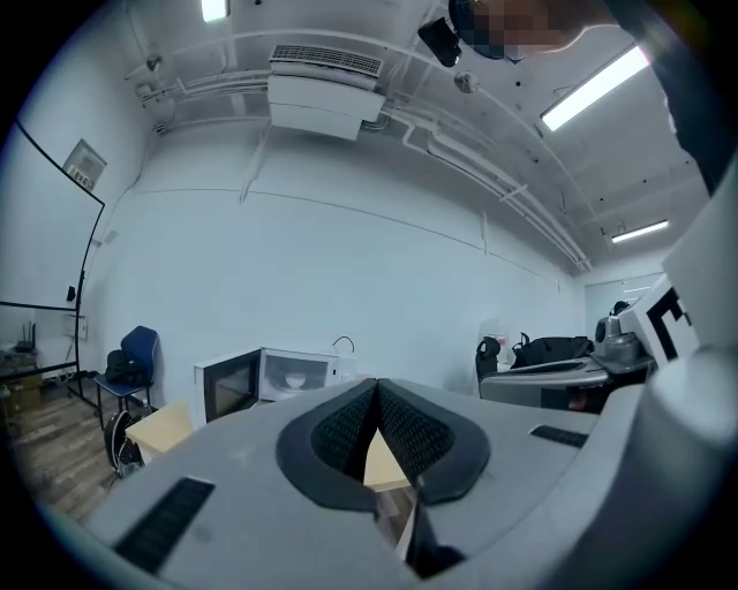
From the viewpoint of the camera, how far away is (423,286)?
1488 millimetres

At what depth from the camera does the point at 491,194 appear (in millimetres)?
2046

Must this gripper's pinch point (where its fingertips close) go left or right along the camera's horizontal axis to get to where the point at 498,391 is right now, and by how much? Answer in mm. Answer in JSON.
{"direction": "right", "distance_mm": 105}

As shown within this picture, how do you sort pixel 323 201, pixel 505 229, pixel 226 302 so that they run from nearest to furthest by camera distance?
pixel 226 302 → pixel 323 201 → pixel 505 229

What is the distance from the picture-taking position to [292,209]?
4.082 feet

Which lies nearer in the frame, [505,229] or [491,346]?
[491,346]

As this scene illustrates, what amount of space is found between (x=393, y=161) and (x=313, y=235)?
4.038 feet

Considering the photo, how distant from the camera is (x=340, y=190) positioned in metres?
1.382

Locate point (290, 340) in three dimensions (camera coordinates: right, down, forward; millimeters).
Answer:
(-568, 332, 1133)

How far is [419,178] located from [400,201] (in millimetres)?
459

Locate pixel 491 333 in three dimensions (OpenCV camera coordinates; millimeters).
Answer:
(1217, 408, 1530)

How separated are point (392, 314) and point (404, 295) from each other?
185 millimetres

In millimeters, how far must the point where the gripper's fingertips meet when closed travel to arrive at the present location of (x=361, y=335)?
1206

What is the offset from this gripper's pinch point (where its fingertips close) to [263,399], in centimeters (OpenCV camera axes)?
(-44.9, 38.3, 47.2)

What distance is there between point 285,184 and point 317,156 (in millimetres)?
458

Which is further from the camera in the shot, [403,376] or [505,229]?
[505,229]

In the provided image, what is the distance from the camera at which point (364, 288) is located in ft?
4.384

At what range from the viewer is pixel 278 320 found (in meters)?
1.125

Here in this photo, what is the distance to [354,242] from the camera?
4.462 ft

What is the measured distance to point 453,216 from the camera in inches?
67.67

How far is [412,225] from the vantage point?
1539 millimetres

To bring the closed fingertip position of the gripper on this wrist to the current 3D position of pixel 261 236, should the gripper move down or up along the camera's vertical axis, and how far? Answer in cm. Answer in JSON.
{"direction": "up", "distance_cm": 48.0}

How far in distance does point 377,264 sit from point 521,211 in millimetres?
1912

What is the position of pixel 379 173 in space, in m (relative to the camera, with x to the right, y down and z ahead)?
(0.088, -1.191, 1.525)

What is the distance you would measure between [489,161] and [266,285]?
2162 millimetres

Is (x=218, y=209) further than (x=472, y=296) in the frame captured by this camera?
No

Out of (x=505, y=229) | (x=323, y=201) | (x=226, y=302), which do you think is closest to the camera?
(x=226, y=302)
